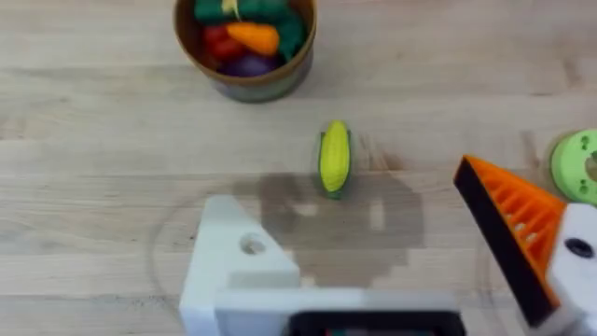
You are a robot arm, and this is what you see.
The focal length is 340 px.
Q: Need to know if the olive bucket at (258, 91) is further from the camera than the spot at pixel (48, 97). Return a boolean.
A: false
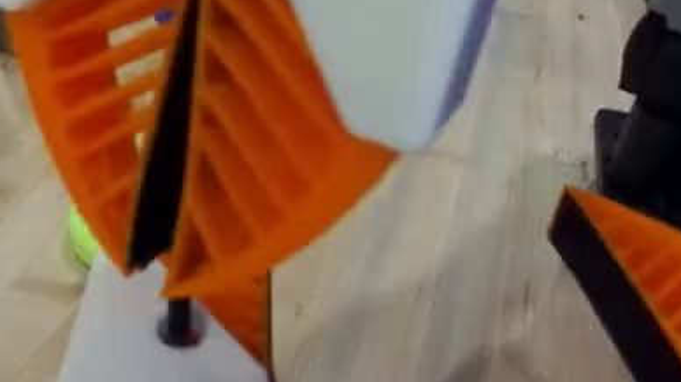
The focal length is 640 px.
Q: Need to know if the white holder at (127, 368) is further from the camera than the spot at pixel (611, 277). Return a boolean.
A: false
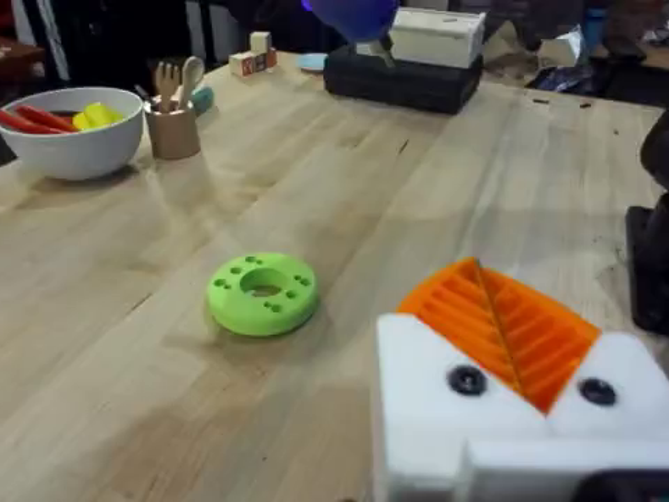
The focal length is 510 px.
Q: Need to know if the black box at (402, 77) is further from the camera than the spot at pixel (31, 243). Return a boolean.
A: true
